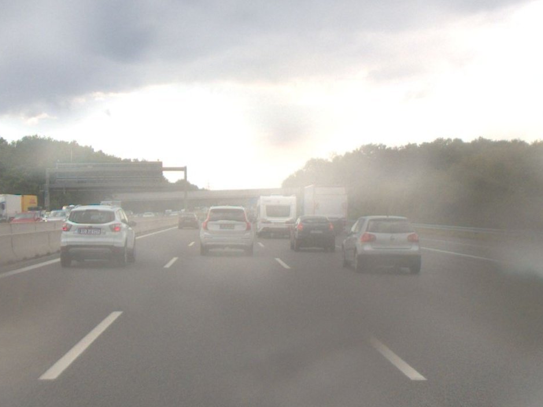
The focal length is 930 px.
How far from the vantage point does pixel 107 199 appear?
78.8 feet

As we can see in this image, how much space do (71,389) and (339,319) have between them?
20.2 feet

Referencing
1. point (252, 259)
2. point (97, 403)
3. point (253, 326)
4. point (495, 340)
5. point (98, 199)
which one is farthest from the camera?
point (252, 259)

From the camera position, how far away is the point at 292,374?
29.4ft

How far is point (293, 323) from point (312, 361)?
3.17 metres

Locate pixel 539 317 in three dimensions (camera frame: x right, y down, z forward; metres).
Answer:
(4.08, 1.66, 14.38)

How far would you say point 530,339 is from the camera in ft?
38.9

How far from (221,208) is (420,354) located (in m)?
22.2

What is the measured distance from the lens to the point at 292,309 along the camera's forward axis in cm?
1541

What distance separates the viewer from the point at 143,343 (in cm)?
1085

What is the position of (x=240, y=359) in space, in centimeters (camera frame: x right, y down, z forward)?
(-33, 158, 987)

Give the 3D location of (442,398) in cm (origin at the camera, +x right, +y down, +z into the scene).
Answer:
(144, 156, 791)

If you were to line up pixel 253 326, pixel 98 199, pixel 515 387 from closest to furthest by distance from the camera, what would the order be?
1. pixel 515 387
2. pixel 253 326
3. pixel 98 199

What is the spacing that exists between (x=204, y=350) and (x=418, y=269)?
555 inches

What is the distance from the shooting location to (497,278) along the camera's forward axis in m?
23.3

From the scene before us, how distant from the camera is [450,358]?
10.1 meters

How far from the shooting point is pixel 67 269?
942 inches

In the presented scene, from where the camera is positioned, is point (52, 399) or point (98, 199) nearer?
point (52, 399)

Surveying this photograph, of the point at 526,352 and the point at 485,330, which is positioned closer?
the point at 526,352

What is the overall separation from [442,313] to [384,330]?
7.90 feet

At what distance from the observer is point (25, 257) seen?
1162 inches

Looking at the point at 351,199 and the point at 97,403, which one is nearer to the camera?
the point at 97,403

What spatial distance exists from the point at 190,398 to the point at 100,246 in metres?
16.7
